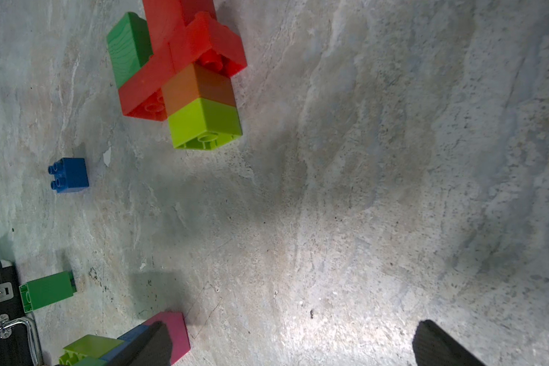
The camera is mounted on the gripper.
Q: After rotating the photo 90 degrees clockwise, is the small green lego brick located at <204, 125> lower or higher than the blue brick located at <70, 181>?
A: Lower.
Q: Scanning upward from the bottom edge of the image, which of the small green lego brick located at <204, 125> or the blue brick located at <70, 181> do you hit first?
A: The blue brick.
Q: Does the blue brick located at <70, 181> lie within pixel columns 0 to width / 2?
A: Yes.
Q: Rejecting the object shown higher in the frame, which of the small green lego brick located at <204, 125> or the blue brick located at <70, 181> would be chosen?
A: The blue brick.
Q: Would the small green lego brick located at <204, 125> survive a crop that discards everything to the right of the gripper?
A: Yes.
